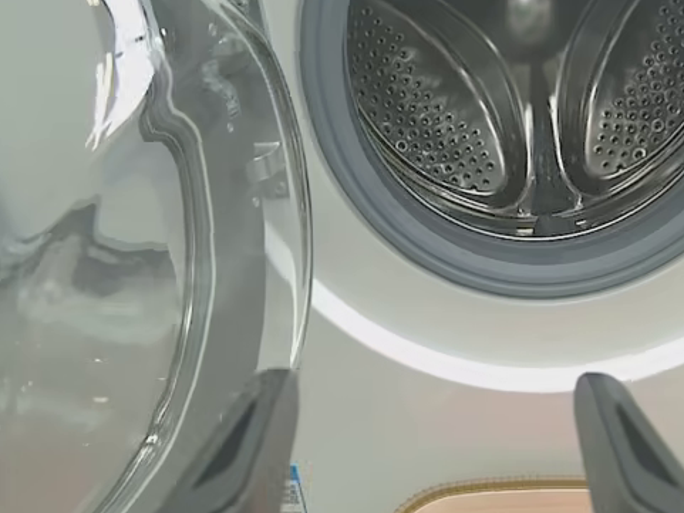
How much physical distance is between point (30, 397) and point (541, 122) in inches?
26.56

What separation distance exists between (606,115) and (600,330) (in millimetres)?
349

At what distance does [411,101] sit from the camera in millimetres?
859

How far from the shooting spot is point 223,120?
33.7cm

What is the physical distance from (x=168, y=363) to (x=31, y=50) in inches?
5.96

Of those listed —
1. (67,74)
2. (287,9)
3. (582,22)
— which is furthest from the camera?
(582,22)

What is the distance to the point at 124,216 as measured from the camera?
1.049 feet

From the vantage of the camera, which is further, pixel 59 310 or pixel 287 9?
pixel 287 9

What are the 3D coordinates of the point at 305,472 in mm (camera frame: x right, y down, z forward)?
(-30, 191, 604)

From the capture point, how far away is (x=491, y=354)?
21.20 inches

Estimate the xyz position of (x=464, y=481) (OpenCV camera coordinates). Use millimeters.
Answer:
(107, 195, 577)

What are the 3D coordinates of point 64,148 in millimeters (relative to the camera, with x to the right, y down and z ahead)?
(-104, -40, 291)

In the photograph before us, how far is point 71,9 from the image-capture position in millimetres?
280

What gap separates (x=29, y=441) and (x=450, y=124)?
2.189 ft

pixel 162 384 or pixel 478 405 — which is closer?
pixel 162 384

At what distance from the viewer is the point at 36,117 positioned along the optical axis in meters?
0.279

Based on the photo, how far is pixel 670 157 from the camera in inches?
19.01

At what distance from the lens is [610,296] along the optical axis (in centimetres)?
50.1

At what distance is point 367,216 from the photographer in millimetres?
518

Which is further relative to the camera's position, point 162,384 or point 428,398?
point 428,398

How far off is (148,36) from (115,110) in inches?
1.29

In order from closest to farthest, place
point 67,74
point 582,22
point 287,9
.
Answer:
point 67,74 < point 287,9 < point 582,22

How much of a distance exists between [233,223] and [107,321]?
0.078 m
